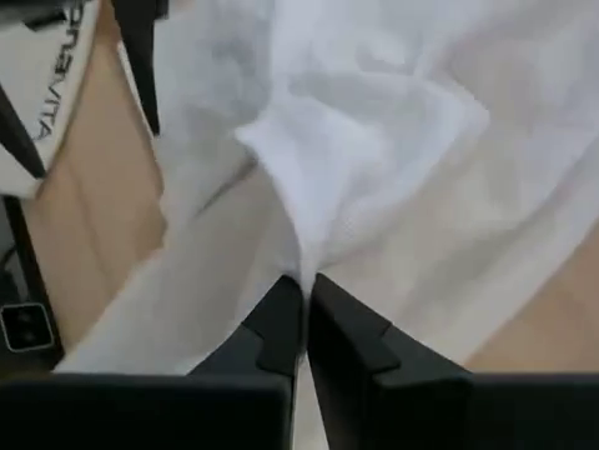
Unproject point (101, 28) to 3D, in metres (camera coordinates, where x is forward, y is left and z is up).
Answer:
(0.412, 0.209, 0.207)

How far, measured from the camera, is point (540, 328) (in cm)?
27.0

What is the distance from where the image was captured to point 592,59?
0.936 ft

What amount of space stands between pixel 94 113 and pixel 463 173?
35.1 cm

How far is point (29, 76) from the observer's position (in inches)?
16.20

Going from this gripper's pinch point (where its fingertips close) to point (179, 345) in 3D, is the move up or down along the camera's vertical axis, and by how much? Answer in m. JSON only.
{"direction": "down", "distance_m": 0.075}

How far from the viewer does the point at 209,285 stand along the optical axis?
312mm

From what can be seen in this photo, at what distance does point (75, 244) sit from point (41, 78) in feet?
0.603

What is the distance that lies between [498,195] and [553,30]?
4.88 inches

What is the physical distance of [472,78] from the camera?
291 mm

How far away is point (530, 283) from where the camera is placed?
27.5cm

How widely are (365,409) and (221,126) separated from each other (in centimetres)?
28.0

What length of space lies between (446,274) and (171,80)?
0.862 feet

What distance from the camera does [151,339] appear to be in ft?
1.043

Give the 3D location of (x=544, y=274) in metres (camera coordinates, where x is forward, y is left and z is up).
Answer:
(0.274, -0.160, -0.032)

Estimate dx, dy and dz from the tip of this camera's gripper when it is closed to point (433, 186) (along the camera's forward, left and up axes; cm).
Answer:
(16.2, -8.4, 4.4)

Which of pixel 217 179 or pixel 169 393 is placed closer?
pixel 169 393

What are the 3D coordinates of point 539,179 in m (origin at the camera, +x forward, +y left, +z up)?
(0.277, -0.158, 0.030)

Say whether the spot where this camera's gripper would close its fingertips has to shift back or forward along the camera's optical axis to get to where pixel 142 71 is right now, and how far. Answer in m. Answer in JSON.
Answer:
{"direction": "forward", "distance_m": 0.105}

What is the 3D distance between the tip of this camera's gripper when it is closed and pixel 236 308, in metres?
0.204

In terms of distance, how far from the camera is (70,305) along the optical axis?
372 millimetres

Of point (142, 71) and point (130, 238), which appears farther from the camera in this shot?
point (130, 238)

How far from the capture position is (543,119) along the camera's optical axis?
0.286m

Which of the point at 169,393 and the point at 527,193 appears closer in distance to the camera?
the point at 169,393

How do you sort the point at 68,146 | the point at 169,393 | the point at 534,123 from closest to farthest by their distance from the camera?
the point at 169,393
the point at 534,123
the point at 68,146

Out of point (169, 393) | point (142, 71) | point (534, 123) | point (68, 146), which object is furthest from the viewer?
point (68, 146)

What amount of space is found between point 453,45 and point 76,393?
313mm
